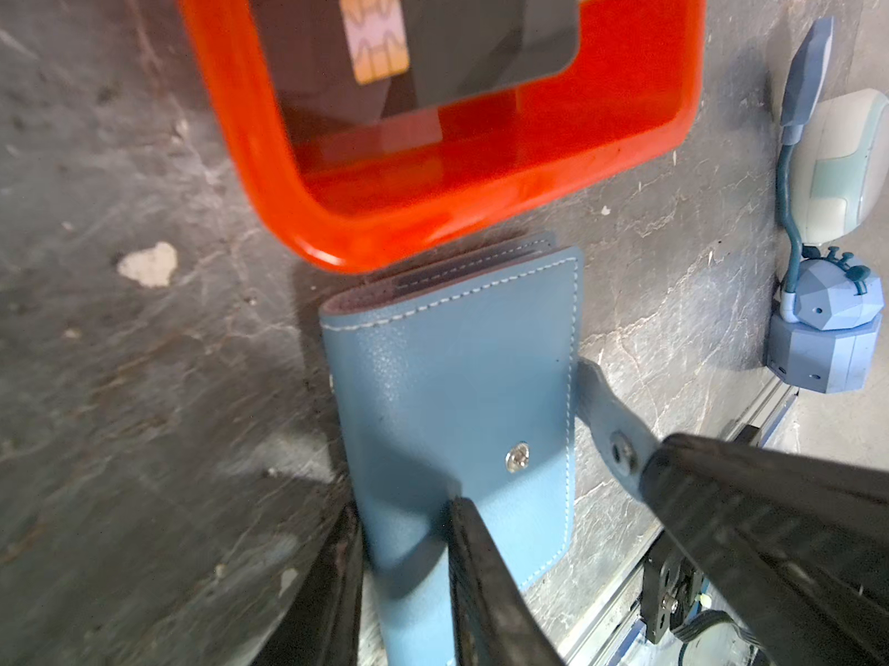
The planar move that aligns the end effector with the silver snap seen at (518, 455) is 3 cm to the right and 1 cm up.
The camera sees the silver snap seen at (518, 455) at a depth of 10 cm.
